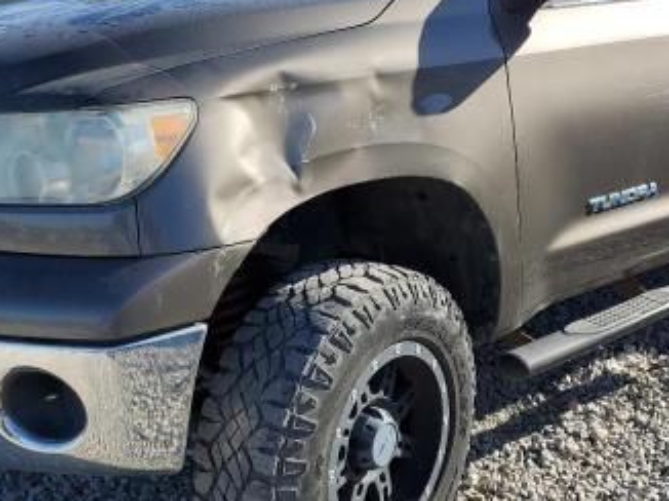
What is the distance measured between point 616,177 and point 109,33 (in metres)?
1.55

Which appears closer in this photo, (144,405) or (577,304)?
(144,405)

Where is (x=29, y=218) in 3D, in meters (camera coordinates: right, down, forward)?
(-0.62, -0.07, 2.08)

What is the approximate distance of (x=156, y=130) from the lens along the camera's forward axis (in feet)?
6.76

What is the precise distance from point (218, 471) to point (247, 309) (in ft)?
1.28

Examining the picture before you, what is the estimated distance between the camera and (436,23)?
250 centimetres

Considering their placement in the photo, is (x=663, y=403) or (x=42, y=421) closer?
(x=42, y=421)

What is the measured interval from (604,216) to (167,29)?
4.73ft

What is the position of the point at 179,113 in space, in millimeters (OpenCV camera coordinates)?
(-319, -282, 2073)

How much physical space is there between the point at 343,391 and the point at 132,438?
466 mm

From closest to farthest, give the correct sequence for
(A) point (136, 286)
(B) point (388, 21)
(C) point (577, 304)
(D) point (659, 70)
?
(A) point (136, 286) → (B) point (388, 21) → (D) point (659, 70) → (C) point (577, 304)

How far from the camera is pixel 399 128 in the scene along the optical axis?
238 centimetres

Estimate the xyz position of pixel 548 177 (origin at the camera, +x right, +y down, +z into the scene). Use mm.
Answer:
(596, -203, 2747)

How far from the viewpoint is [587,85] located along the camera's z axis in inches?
111

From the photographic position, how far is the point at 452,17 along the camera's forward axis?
100 inches

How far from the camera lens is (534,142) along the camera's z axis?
2.69 m

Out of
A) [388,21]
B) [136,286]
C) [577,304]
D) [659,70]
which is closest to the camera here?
[136,286]

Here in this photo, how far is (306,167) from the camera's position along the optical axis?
87.2 inches

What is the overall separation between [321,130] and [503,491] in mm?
1365

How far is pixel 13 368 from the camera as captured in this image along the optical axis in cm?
206

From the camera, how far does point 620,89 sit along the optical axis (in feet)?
9.57

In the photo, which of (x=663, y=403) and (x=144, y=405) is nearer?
(x=144, y=405)

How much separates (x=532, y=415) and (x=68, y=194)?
2.02 metres
